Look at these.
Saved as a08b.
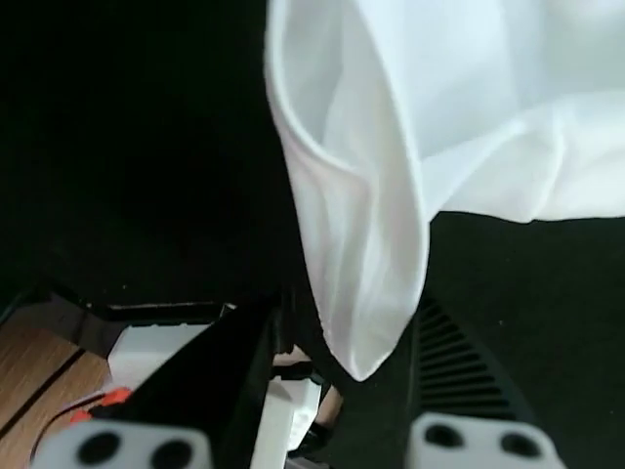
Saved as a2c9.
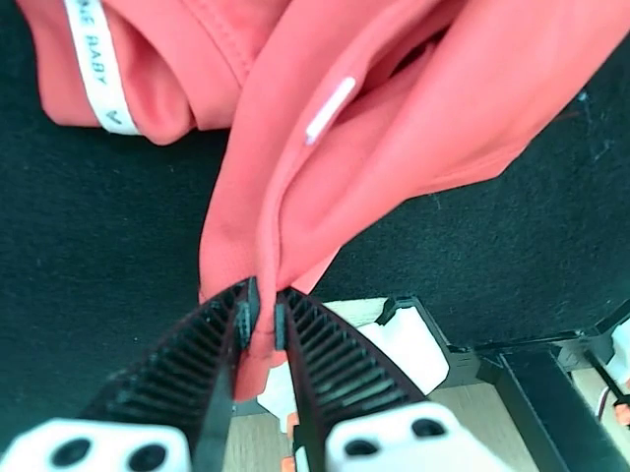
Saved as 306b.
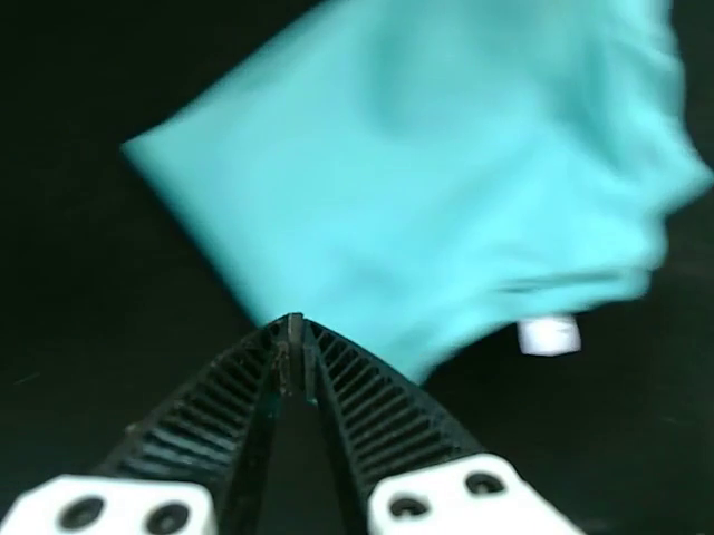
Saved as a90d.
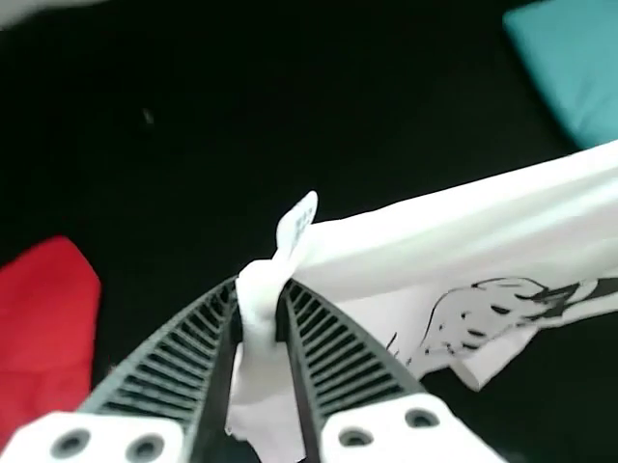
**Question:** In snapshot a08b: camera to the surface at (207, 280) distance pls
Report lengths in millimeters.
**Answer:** Estimated at 182 millimeters.

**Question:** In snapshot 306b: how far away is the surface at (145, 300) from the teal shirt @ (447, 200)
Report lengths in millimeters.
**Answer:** Roughly 127 millimeters.

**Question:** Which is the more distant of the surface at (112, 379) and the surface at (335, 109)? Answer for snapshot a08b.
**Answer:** That's the surface at (112, 379).

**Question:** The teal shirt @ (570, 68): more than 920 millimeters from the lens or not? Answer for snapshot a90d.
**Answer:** no

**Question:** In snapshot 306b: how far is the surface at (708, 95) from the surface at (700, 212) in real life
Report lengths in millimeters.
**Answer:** Roughly 45 millimeters in a straight line.

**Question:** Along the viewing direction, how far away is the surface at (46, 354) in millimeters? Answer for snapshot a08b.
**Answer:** Depth: 236 millimeters.

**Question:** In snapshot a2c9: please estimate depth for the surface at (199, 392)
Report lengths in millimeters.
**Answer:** Roughly 88 millimeters.

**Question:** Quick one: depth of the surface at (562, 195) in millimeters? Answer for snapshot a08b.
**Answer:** 122 millimeters from the camera.

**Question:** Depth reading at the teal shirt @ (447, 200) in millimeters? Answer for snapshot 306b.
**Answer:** The camera is 199 millimeters from the teal shirt @ (447, 200).

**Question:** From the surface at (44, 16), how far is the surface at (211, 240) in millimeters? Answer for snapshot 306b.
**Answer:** 110 millimeters

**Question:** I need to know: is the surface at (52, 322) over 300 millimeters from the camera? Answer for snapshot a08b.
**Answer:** no

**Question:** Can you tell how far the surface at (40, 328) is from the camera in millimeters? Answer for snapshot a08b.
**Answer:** That's 222 millimeters.

